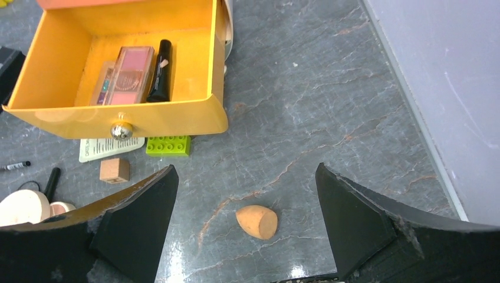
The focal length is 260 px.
[INFO] width across the orange teardrop sponge (centimetres): 3.9
[INFO] the orange teardrop sponge maximum length (centimetres): 5.7
[INFO] the pink palette at (131,73) → the orange teardrop sponge at (257,221) length (centimetres): 24.6
